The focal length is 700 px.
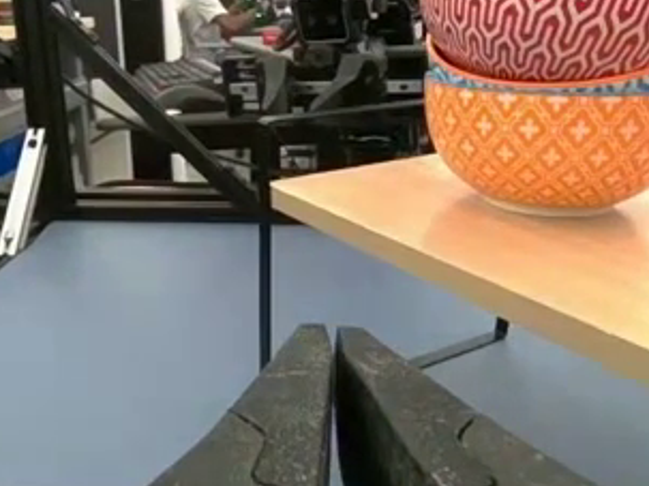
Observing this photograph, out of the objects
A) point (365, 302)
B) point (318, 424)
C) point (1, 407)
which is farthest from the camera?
point (365, 302)

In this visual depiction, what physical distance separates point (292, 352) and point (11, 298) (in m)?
0.588

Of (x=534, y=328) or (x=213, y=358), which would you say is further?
(x=213, y=358)

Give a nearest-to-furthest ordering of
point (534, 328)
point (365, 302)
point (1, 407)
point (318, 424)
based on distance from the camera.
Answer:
point (318, 424) → point (534, 328) → point (1, 407) → point (365, 302)

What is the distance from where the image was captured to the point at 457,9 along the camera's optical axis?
0.936 feet

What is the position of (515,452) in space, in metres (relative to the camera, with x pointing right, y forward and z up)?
(0.018, 0.067, -0.020)

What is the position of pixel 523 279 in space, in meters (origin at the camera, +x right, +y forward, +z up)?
(0.071, 0.257, -0.013)

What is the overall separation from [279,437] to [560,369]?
0.483 meters

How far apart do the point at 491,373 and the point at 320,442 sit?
0.458 m

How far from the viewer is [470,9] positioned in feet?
0.920

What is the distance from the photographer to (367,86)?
22.28 inches

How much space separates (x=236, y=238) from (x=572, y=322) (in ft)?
1.864

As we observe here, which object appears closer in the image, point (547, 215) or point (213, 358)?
point (547, 215)

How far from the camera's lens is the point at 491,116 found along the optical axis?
0.299 meters

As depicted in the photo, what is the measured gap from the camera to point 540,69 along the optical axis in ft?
0.918

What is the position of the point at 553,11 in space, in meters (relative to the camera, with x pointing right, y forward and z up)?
(0.084, 0.263, 0.086)

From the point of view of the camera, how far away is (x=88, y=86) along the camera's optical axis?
0.814 metres

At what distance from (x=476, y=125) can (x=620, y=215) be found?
3.12 inches

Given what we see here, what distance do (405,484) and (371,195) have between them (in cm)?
29.3

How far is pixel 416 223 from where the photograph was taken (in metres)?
0.315

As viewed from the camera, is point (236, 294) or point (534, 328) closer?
point (534, 328)

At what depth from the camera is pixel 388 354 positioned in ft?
0.302

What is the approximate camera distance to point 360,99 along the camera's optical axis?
56.6 cm
